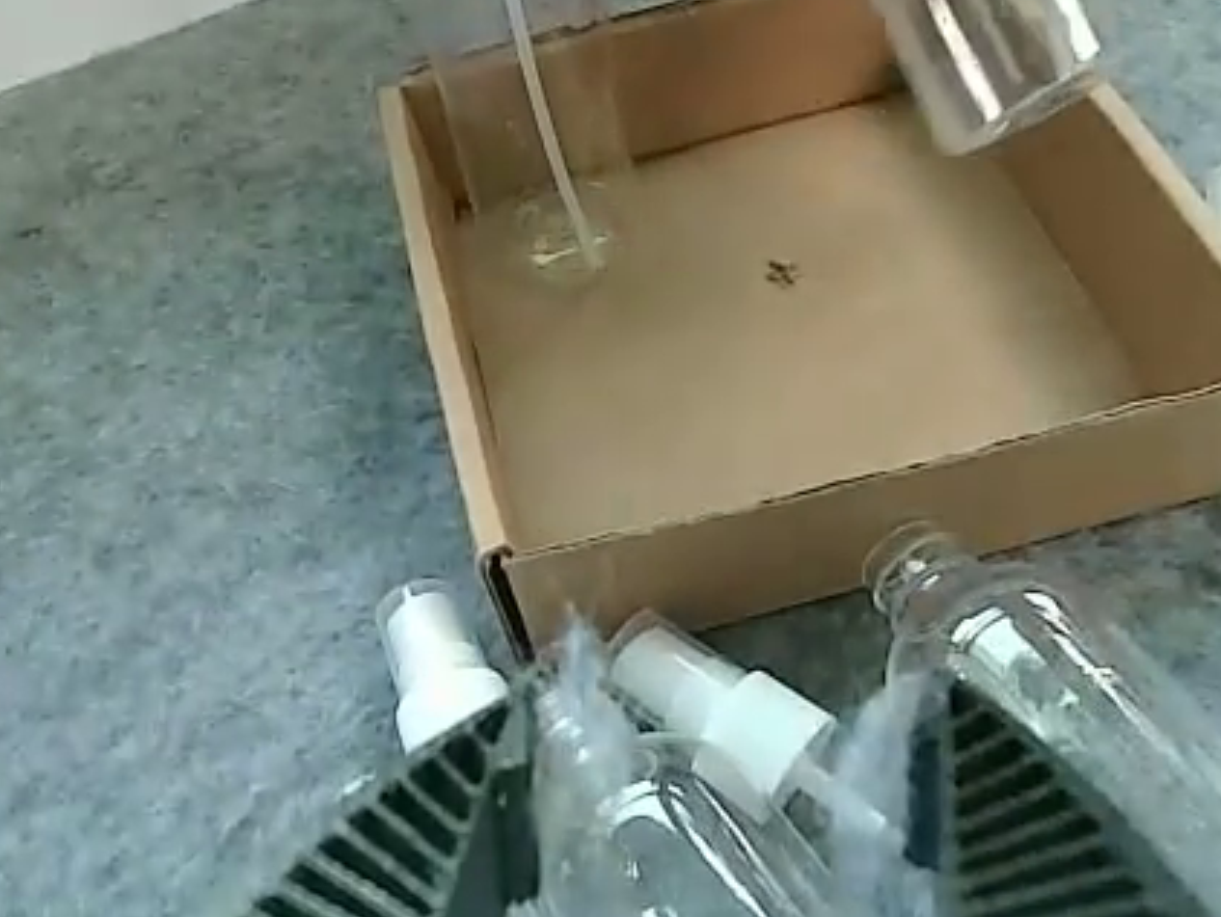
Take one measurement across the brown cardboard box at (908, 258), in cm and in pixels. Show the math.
Real span ≈ 15.5 cm
Edge pixels: (438, 381), (1191, 185)
Span in the image = √((1191 - 438)² + (381 - 185)²) = 778 px
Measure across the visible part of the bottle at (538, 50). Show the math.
Real span ≈ 4.1 cm
Edge pixels: (432, 65), (609, 40)
Span in the image = √((609 - 432)² + (65 - 40)²) = 179 px
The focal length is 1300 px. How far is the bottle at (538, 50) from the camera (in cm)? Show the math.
Depth = focal length × real span / span in the image = 1300 × 4.1 / 179 = 29.8 cm
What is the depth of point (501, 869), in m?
0.124
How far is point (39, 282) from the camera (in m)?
0.355
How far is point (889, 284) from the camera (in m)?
0.311
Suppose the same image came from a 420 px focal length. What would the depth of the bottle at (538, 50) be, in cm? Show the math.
Depth = focal length × real span / span in the image = 420 × 4.1 / 179 = 9.6 cm
